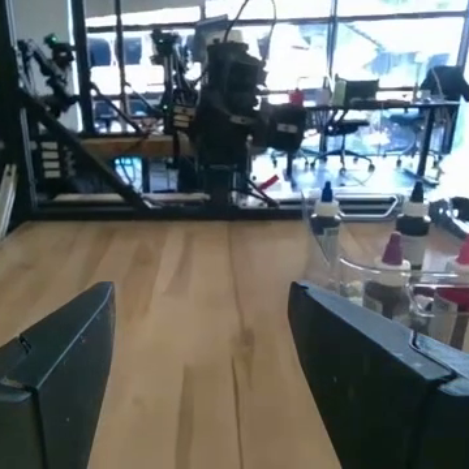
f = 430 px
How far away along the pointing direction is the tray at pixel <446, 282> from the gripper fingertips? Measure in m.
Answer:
0.191 m
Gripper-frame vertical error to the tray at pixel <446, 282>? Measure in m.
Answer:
0.091 m down
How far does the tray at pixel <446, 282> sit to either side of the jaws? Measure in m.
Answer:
0.196 m to the right
